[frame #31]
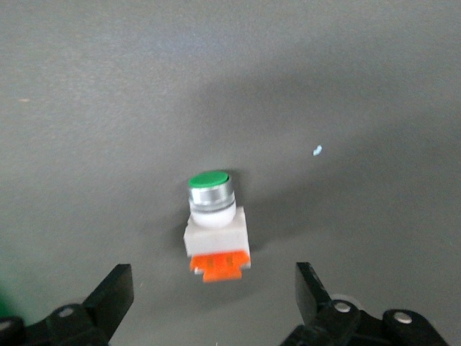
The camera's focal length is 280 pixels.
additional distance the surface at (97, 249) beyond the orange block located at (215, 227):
0.03 metres
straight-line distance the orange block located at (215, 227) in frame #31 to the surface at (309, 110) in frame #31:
0.09 metres
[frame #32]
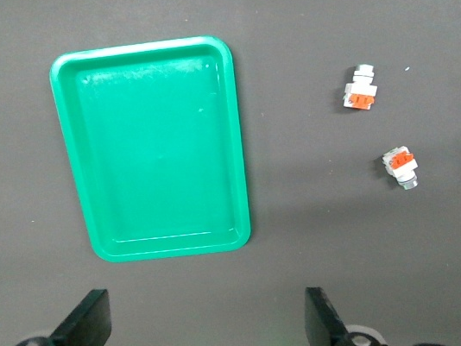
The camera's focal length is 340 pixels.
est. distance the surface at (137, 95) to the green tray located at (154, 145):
0.08 metres
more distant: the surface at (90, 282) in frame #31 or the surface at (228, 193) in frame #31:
The surface at (90, 282) in frame #31
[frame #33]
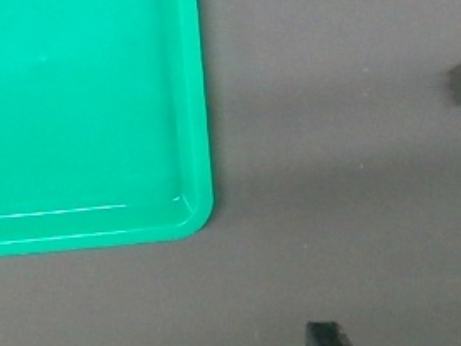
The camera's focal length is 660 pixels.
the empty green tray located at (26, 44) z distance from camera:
0.53 metres
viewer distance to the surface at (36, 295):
0.61 metres
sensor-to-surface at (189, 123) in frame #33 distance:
0.54 metres
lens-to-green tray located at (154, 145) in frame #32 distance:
0.53 metres
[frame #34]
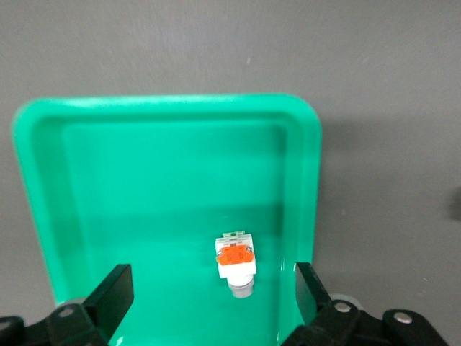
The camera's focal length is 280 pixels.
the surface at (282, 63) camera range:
0.24 metres
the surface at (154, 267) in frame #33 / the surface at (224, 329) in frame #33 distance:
0.09 metres
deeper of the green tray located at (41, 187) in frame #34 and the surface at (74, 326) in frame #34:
The green tray located at (41, 187) in frame #34
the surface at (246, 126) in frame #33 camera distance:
0.57 metres
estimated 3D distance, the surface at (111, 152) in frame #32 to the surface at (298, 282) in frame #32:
0.39 metres
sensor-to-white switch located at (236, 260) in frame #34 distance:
0.27 metres
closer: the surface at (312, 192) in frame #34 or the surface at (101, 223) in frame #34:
The surface at (312, 192) in frame #34
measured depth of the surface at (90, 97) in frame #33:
0.55 metres
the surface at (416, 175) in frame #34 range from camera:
0.27 metres
